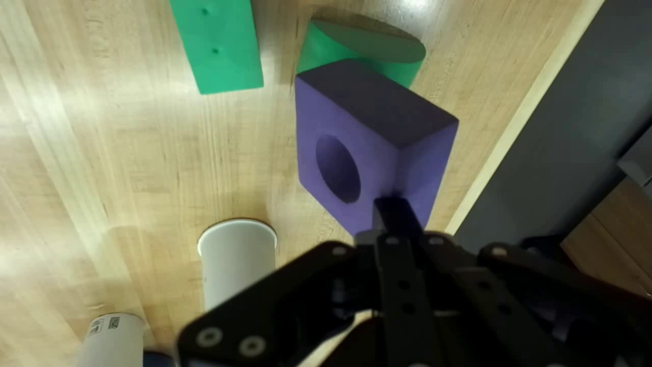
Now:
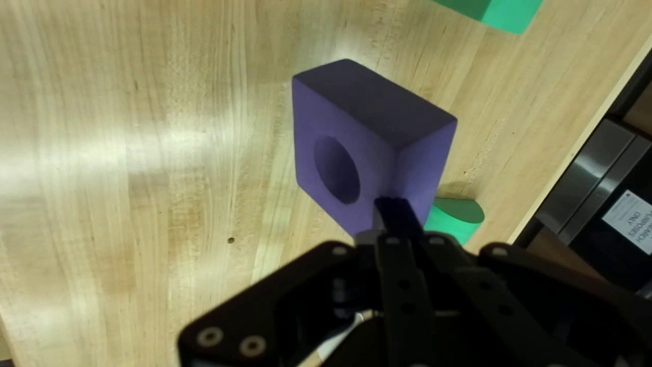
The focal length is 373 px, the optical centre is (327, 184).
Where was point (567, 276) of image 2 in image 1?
on the gripper
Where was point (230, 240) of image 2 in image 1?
out of view
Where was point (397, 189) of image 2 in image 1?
moved
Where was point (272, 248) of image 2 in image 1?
[37, 87]
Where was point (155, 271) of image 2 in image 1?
out of view
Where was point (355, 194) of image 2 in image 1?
moved
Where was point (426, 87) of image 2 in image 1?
out of view
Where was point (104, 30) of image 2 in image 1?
out of view
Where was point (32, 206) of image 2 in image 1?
out of view
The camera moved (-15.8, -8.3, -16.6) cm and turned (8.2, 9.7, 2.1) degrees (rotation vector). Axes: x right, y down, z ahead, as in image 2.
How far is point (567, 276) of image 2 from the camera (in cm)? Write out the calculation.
In image 1: it moves with the camera, so can't triangulate
Depth by eye ≈ 10.7 cm
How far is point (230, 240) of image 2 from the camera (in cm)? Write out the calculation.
In image 1: out of view, so can't triangulate
Depth by eye ≈ 33.7 cm
